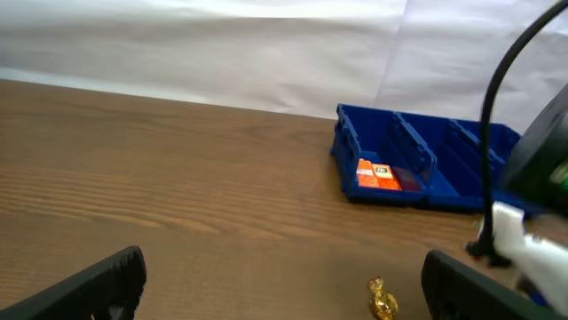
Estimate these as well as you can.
Identify whether the gold foil-wrapped candy is left or right of the gripper in the image.
right
fingertips to the blue three-part tray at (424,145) under 0.1 metres? (yes/no)
no
In the hand cam, gripper up or down to aim squarely at the gold foil-wrapped candy?
down
